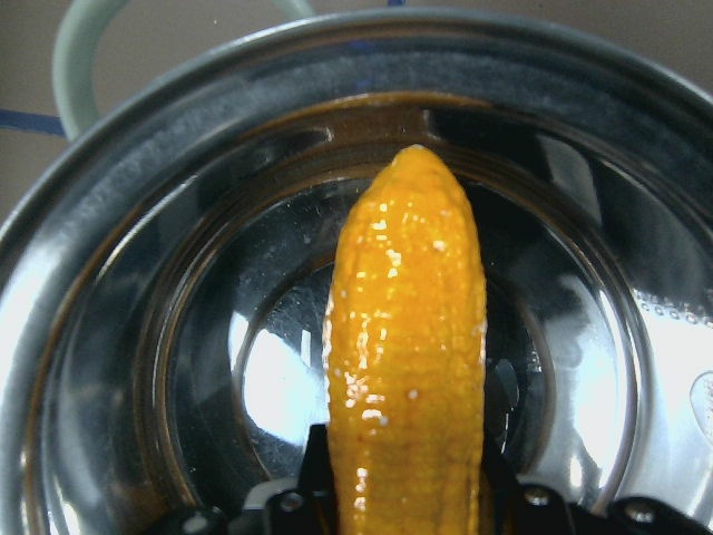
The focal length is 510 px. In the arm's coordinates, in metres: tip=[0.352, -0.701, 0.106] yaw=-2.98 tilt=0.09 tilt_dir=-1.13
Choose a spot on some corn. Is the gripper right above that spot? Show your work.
Corn: pixel (404, 320)
Where the gripper would land: (398, 457)
Error right in the picture ≈ 0.002 m
Error up in the picture ≈ 0.046 m
Picture right, in the arm's axes = (cos(yaw), sin(yaw)) = (cos(-2.98), sin(-2.98)) = (-0.987, -0.161)
Picture up, in the arm's axes = (-sin(yaw), cos(yaw)) = (0.161, -0.987)
Move = error right × picture right + error up × picture up = 0.002 × (-0.987, -0.161) + 0.046 × (0.161, -0.987) = (0.005, -0.046) m
Goal = tip + move = (0.352, -0.701) + (0.005, -0.046) = (0.357, -0.747) m
Length of the move = √(0.005² + (-0.046)²) = 0.046 m
Lined up (within 0.02 m)? 0.046 ≥ 0.02, so no
